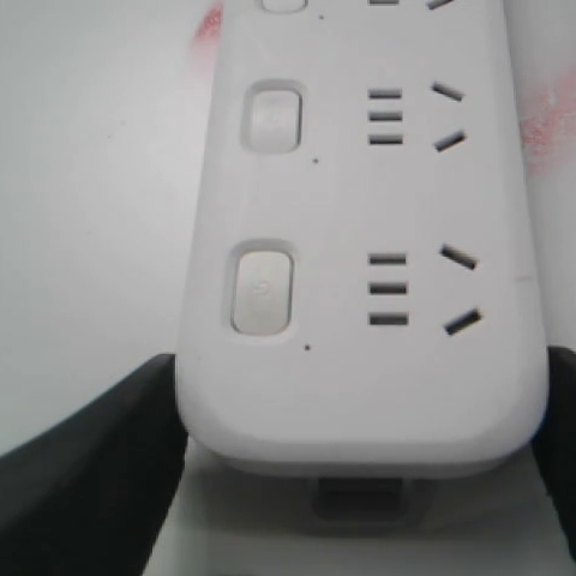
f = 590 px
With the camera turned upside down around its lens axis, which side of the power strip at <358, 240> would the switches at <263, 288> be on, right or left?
right

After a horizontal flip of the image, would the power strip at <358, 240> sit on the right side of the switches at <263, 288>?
no

